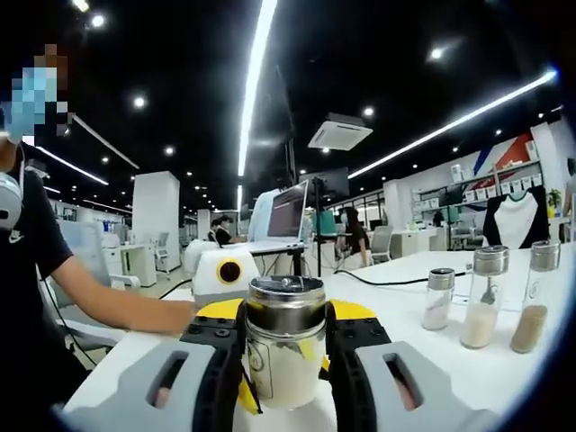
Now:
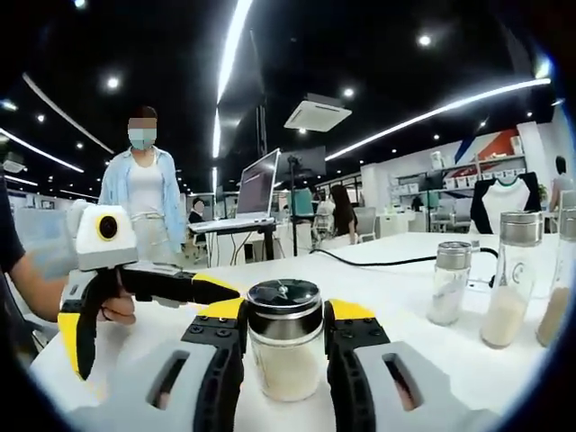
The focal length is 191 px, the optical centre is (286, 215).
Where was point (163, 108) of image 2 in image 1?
[189, 127]
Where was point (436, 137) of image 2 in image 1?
[455, 149]
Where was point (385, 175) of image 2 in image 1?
[407, 191]
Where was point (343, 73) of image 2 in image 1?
[362, 90]
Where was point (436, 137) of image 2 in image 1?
[454, 149]
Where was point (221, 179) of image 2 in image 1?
[246, 197]
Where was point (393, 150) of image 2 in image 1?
[414, 165]
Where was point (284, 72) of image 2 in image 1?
[306, 93]
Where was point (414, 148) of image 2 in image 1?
[434, 161]
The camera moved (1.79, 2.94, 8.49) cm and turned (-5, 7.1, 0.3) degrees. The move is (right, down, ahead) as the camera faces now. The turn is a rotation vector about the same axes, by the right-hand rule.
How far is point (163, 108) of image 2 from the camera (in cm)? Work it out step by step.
In image 1: (189, 127)
Lens distortion: too large to triangulate
Estimated depth: about 236.8 cm
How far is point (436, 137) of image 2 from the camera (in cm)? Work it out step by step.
In image 1: (454, 149)
Lens distortion: too large to triangulate
Estimated depth: about 349.7 cm
